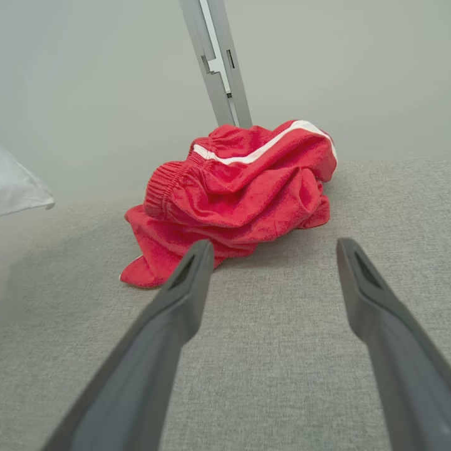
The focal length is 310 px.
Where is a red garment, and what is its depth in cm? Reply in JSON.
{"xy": [233, 196], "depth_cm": 25.5}
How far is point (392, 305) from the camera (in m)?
0.078
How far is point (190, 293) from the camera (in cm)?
8.4
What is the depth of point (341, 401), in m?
0.161
